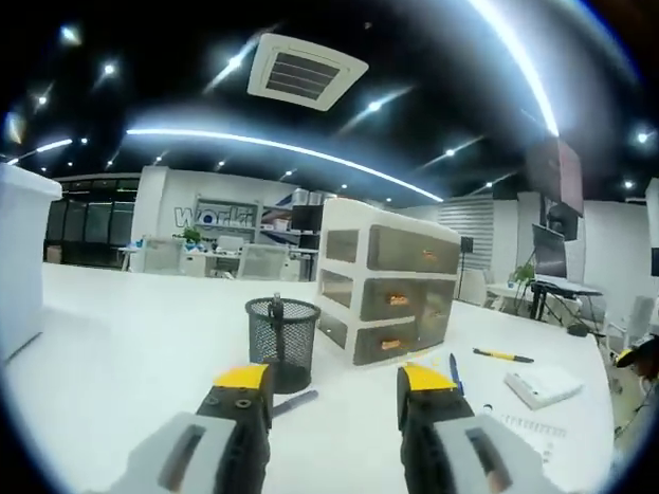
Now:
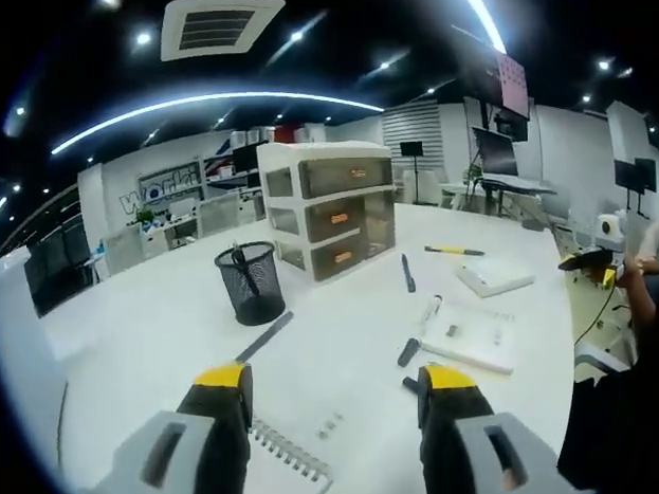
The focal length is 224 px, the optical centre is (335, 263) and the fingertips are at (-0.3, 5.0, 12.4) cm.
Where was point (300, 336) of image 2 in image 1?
[324, 419]
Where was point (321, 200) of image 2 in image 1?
[385, 275]
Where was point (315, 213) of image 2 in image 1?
[375, 287]
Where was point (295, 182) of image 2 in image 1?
[362, 247]
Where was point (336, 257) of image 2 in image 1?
[383, 343]
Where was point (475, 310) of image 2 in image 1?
[525, 423]
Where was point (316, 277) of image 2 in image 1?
[355, 360]
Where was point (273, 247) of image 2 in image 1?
[318, 312]
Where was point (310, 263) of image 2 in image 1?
[353, 343]
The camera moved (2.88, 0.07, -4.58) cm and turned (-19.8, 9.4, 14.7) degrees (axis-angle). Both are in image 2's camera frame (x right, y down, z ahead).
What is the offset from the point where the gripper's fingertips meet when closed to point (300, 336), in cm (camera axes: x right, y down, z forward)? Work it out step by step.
In image 1: (324, 419)
Lens distortion: too large to triangulate
Depth by eye ≈ 26.6 cm
Right of the camera ≈ -4.3 cm
Down from the camera ≈ 9.0 cm
Offset = (right, down, depth) - fingertips = (-4.3, 9.0, 26.6) - (-0.3, 5.0, 12.4) = (-4.0, 4.0, 14.2) cm
Between the fingers? no
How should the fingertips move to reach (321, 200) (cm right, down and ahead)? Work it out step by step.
In image 1: (385, 275)
Lens distortion: too large to triangulate
Depth by eye ≈ 33.0 cm
Right of the camera ≈ -2.2 cm
Down from the camera ≈ -9.6 cm
Offset = (right, down, depth) - fingertips = (-2.2, -9.6, 33.0) - (-0.3, 5.0, 12.4) = (-1.9, -14.6, 20.6) cm
Between the fingers? no
